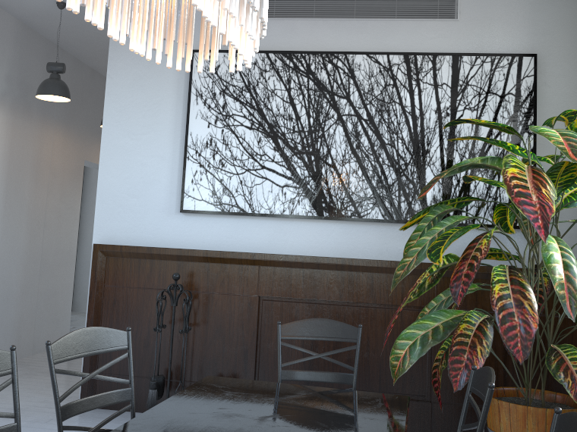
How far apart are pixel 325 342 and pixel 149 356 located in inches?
51.6

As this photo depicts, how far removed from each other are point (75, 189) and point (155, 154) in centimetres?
302

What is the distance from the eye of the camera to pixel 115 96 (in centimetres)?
526

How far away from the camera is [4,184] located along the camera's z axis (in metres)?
6.28

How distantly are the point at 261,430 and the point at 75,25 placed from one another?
17.3 ft

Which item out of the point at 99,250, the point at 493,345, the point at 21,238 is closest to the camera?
the point at 493,345

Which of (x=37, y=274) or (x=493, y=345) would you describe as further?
(x=37, y=274)

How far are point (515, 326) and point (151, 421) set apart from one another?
1.80 m

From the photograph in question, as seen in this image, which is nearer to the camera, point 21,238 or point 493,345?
point 493,345

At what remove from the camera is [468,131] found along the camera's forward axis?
490 centimetres

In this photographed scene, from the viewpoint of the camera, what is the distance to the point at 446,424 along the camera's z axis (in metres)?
4.83

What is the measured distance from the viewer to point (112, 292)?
515 cm

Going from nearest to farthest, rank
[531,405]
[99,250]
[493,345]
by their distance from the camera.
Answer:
1. [531,405]
2. [493,345]
3. [99,250]

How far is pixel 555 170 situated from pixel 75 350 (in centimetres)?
249

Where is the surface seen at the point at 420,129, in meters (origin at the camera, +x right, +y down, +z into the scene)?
(0.97, -0.64, 4.94)

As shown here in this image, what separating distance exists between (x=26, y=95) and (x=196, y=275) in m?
2.92

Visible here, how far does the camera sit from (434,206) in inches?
171

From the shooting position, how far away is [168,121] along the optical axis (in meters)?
5.20

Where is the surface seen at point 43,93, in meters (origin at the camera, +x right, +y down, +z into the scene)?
(-2.08, -1.04, 5.60)

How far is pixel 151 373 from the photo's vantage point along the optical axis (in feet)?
16.7

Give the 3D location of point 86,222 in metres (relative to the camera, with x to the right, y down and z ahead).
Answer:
(-3.38, 0.11, 11.19)

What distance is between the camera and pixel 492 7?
4.95 metres

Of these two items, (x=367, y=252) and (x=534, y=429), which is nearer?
(x=534, y=429)
